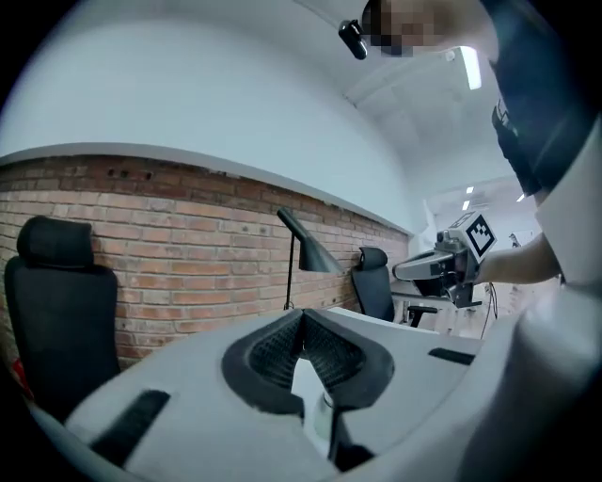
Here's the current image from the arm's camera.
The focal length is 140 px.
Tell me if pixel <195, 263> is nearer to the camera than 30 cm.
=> No
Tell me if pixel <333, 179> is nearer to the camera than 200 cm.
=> Yes
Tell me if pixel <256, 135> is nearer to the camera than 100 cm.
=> Yes
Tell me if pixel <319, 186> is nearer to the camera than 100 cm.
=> Yes
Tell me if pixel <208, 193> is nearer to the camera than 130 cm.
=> Yes
